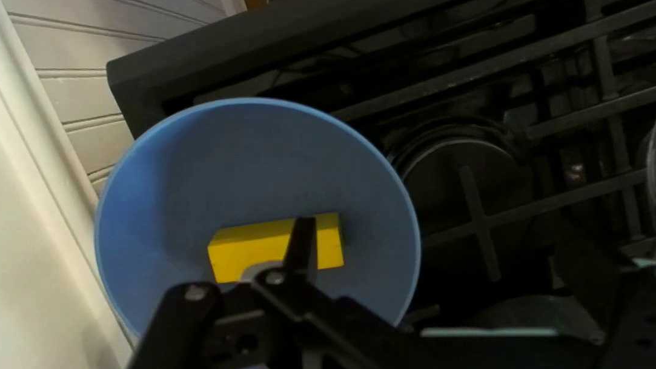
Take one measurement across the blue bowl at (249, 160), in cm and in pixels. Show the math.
True size ≈ 16.3 cm
Edges: (96, 221), (412, 206)
Size in the image = √((412 - 96)² + (221 - 206)²) = 316 px
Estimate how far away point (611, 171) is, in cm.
30.1
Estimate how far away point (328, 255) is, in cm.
27.4
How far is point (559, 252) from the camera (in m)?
0.158
